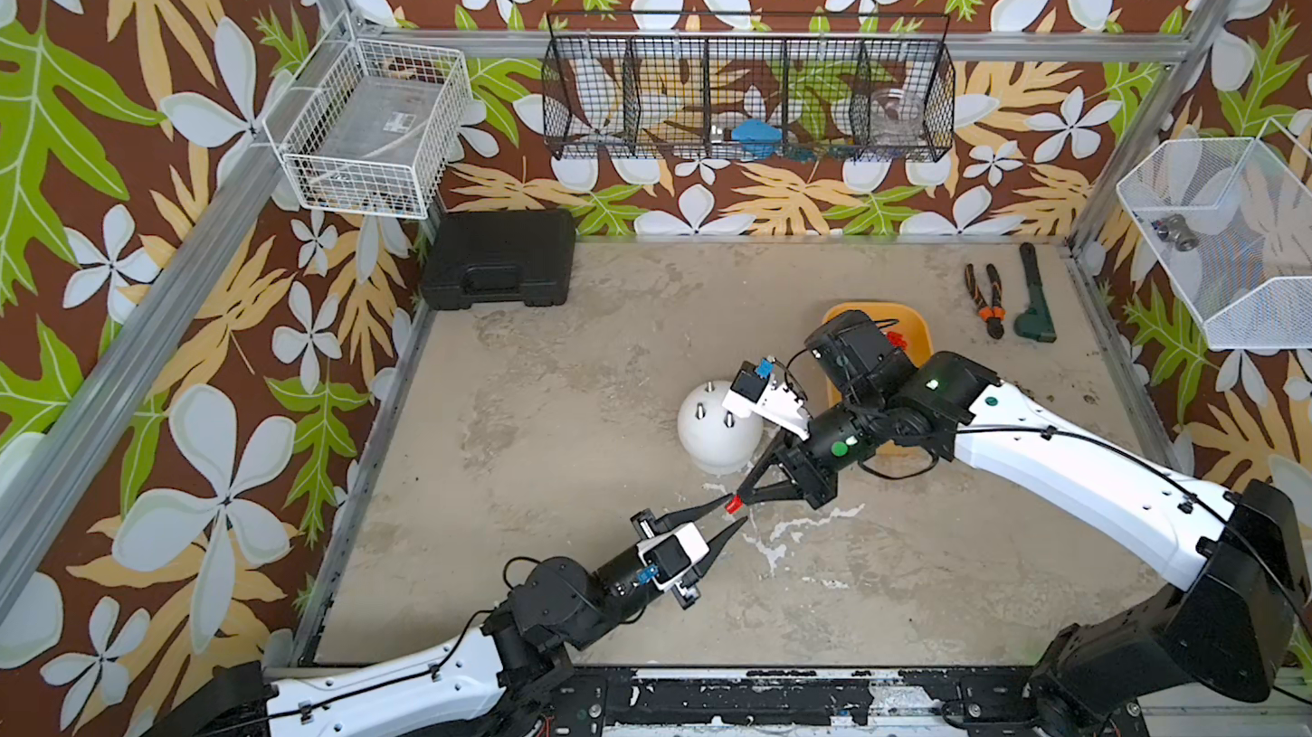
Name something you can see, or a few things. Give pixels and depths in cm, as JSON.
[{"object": "green pipe wrench", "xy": [1036, 322], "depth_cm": 110.2}, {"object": "black plastic tool case", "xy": [507, 257], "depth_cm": 120.6}, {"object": "black base rail", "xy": [988, 707], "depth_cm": 75.6}, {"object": "white mesh basket", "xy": [1208, 207], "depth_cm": 91.6}, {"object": "orange handled pliers", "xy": [993, 315], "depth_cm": 110.7}]
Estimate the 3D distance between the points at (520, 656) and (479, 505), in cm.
34.2
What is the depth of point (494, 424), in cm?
99.0
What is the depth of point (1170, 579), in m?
0.456
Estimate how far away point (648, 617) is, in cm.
82.5
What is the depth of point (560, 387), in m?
1.033
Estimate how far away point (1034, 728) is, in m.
0.735
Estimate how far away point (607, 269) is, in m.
1.194
